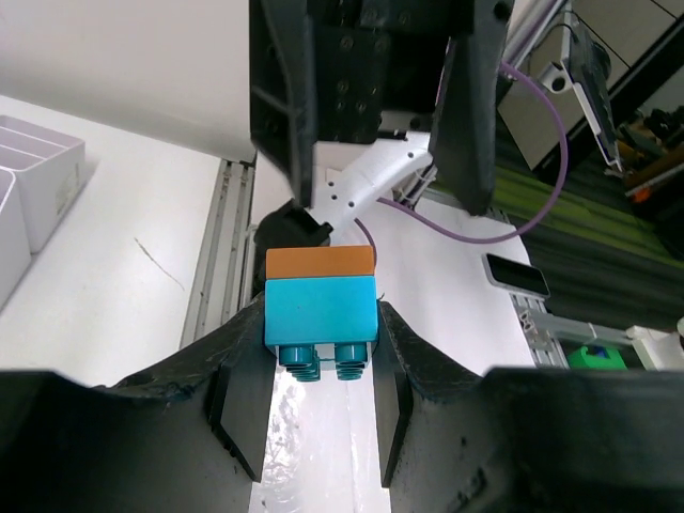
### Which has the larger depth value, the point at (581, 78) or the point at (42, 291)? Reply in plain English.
The point at (581, 78) lies farther out.

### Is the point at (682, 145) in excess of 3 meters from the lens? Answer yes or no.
Yes

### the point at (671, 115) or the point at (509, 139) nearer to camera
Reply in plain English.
It's the point at (509, 139).

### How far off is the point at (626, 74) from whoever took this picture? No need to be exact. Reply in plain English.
Approximately 2.9 meters.

